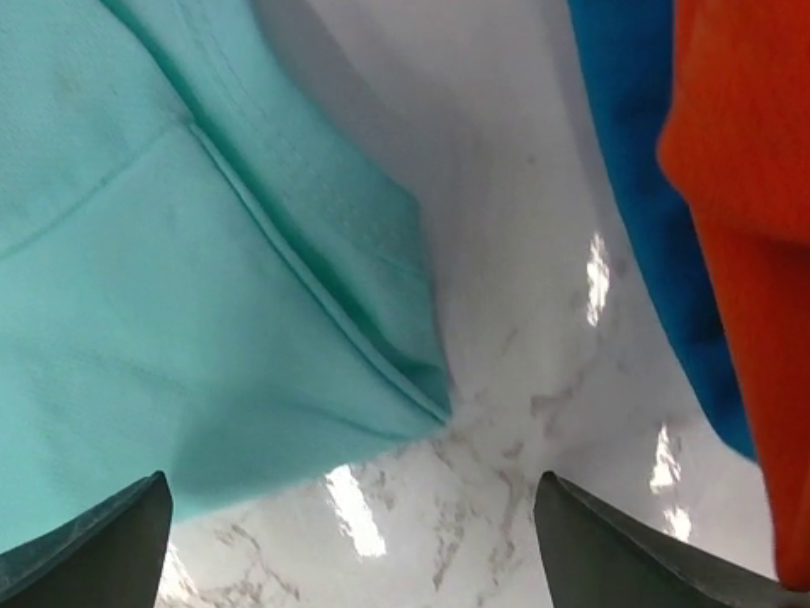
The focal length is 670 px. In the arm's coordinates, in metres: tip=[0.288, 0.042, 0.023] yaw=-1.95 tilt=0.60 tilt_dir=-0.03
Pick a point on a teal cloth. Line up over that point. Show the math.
Teal cloth: pixel (111, 263)
Spot straight below the gripper: (363, 472)
Gap right in the picture: about -0.060 m
Gap up in the picture: about 0.049 m
Picture right, in the arm's axes = (cos(yaw), sin(yaw)) = (cos(-1.95), sin(-1.95)) = (-0.370, -0.929)
Picture up, in the arm's axes = (-sin(yaw), cos(yaw)) = (0.929, -0.370)
Move = gap right * picture right + gap up * picture up = -0.060 * (-0.370, -0.929) + 0.049 * (0.929, -0.370) = (0.068, 0.038) m
Target = tip + move = (0.288, 0.042) + (0.068, 0.038) = (0.356, 0.080) m
Length of the move = sqrt(0.068^2 + 0.038^2) = 0.078 m
Lined up to begin with (within 0.02 m)? 0.078 >= 0.02, so no
